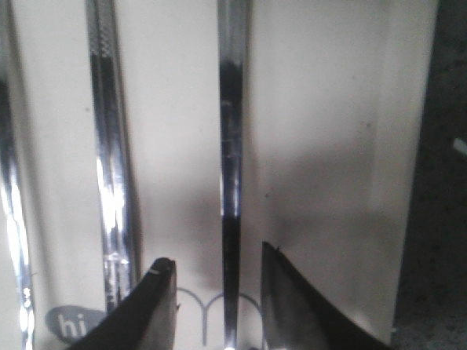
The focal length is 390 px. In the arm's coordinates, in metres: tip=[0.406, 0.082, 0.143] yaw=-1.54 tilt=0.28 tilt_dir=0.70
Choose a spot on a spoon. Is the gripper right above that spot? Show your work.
Spoon: pixel (0, 92)
Going straight down, the gripper lands at: (233, 259)
Error right in the picture ≈ -0.084 m
Error up in the picture ≈ 0.062 m
Picture right, in the arm's axes = (cos(yaw), sin(yaw)) = (cos(-1.54), sin(-1.54)) = (0.031, -1.000)
Picture up, in the arm's axes = (-sin(yaw), cos(yaw)) = (1.000, 0.031)
Move = error right × picture right + error up × picture up = -0.084 × (0.031, -1.000) + 0.062 × (1.000, 0.031) = (0.059, 0.086) m
Goal = tip + move = (0.406, 0.082) + (0.059, 0.086) = (0.465, 0.168) m
Distance to move = √(0.059² + 0.086²) = 0.104 m
Lined up (within 0.02 m)? 0.104 ≥ 0.02, so no
